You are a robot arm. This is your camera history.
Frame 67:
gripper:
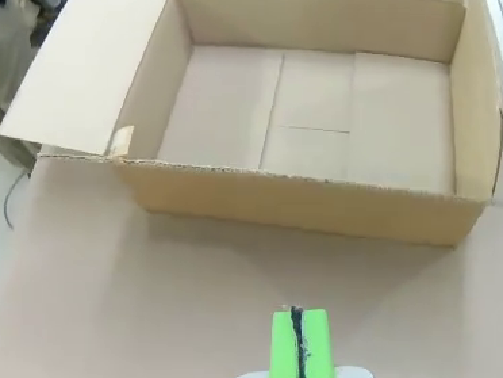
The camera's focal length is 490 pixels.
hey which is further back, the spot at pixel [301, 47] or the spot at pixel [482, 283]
The spot at pixel [301, 47].
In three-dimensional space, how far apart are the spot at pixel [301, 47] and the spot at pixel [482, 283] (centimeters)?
Approximately 36.8 cm.
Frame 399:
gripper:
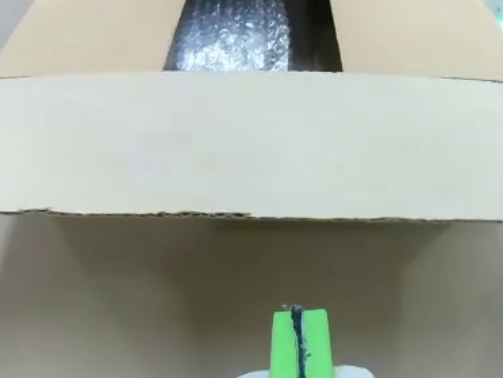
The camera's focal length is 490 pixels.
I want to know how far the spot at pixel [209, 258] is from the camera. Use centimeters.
Approximately 32.3 cm.
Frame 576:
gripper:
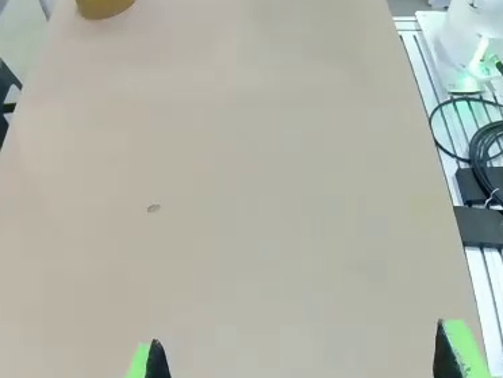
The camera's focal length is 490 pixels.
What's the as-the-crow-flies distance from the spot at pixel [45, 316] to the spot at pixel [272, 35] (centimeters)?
Approximately 51.8 cm.
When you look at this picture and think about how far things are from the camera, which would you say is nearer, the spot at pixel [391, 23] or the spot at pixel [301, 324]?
The spot at pixel [301, 324].
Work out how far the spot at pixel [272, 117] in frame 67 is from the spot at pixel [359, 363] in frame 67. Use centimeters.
Approximately 30.0 cm.
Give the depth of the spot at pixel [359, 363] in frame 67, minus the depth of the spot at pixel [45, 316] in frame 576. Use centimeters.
-6.9 cm.
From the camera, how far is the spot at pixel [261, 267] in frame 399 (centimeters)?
Approximately 31.8 cm.
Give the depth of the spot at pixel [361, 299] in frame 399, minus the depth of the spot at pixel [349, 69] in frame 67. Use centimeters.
-30.3 cm.
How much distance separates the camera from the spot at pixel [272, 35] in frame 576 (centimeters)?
Approximately 73.7 cm.
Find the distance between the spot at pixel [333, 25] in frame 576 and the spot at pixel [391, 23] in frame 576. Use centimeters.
Approximately 9.6 cm.
